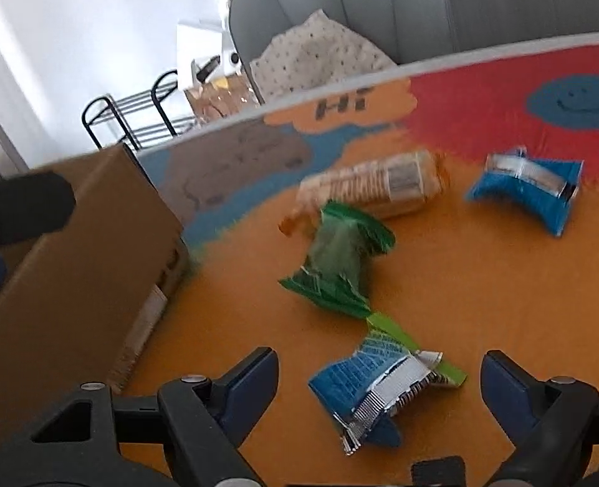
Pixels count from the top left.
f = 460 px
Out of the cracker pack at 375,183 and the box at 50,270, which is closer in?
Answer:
the box
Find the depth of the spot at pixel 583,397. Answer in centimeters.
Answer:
7.6 centimeters
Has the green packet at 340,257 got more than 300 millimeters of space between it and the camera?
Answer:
no
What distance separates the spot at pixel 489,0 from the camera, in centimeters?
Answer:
155.8 centimeters
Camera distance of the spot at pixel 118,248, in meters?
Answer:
0.254 meters
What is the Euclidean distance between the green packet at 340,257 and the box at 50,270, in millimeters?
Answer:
151 millimeters
